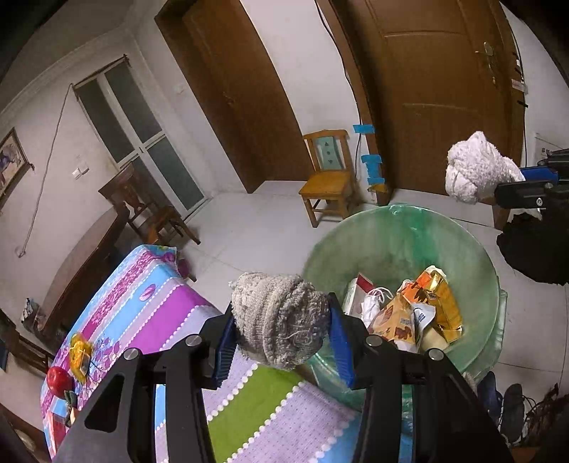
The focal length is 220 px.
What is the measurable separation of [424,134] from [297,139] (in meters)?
0.87

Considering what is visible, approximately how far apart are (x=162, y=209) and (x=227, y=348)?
6.184ft

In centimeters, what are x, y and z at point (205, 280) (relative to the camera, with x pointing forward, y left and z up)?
(135.2, 51.6, -25.4)

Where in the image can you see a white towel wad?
(476, 167)

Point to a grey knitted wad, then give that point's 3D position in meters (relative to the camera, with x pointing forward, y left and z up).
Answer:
(281,313), at (0.085, 0.001, -0.029)

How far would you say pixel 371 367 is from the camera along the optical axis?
61mm

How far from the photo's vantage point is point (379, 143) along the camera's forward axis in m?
0.98

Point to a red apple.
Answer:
(58, 381)

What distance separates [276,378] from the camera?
0.554ft

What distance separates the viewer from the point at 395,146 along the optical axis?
105.2 centimetres

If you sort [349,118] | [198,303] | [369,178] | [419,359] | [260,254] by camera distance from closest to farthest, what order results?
1. [419,359]
2. [198,303]
3. [349,118]
4. [369,178]
5. [260,254]

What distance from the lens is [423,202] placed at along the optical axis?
1094mm

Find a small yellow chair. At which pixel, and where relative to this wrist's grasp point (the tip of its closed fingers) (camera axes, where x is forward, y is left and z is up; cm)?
[327,178], offset (103.6, -24.5, 38.8)

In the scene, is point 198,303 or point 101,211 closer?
point 198,303

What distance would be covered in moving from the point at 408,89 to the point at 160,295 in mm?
1268

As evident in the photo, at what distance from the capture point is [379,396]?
0.151 ft

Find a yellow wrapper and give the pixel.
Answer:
[80, 352]

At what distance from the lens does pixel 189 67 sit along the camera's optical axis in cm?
118.9

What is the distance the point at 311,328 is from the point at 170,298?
284 mm

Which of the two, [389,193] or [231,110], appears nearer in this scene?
[389,193]

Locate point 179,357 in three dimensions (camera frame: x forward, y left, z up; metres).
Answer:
(0.061, 0.036, -0.040)

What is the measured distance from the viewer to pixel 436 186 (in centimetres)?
105.8

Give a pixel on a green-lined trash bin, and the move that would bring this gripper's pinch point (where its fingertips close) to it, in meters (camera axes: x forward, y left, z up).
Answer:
(391, 242), offset (0.162, -0.158, 0.034)
